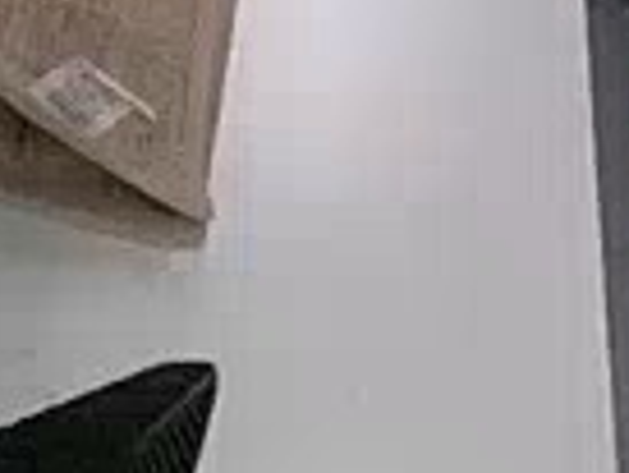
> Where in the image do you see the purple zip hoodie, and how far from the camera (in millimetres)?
Not found
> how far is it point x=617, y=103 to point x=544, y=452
~1874 mm
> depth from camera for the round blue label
Not in this picture
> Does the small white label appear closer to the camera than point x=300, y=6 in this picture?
Yep
